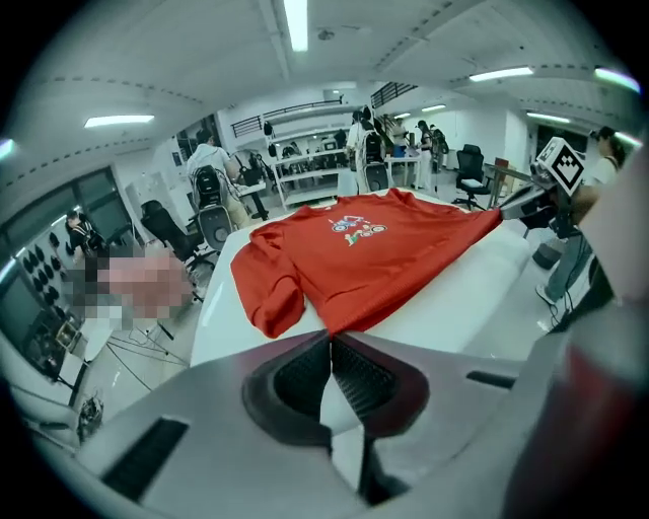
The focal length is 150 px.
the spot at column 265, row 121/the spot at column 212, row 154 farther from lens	the spot at column 265, row 121
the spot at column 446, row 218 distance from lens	33.7 cm
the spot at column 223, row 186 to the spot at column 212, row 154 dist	33.2 cm
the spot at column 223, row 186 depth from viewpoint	124.6 cm
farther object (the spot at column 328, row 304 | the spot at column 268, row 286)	the spot at column 268, row 286
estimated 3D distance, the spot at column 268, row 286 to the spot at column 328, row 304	10.9 cm
